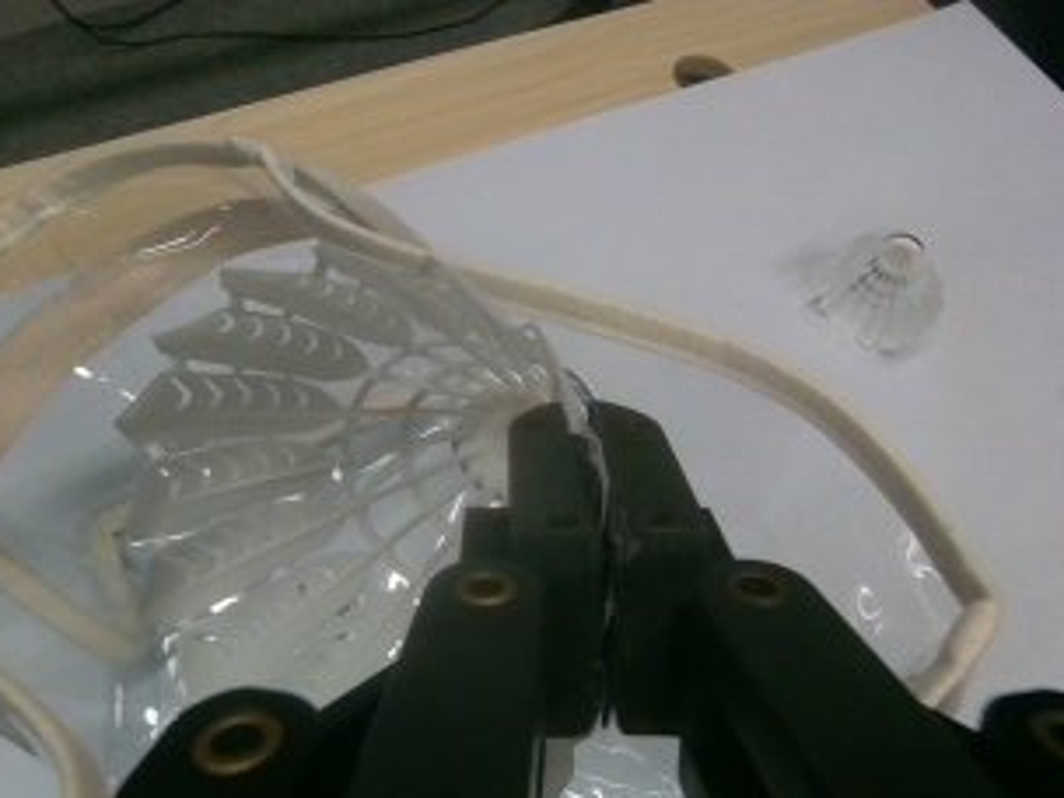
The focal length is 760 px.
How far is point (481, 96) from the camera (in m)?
0.505
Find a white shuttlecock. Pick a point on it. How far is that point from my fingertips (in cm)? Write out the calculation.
Where the fingertips would meet: at (570, 470), depth ≈ 11.4 cm
White shuttlecock: at (876, 302), depth ≈ 45.6 cm
Forward = object depth − fingertip depth = 45.6 − 11.4 = 34.2 cm
Right of the fingertips ≈ 21.4 cm
Down from the fingertips ≈ -7.8 cm
Distance = √(forward² + right² + down²) = √(34.2² + 21.4² + (-7.8)²) = 41.1 cm
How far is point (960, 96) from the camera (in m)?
0.550
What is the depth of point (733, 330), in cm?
43.1
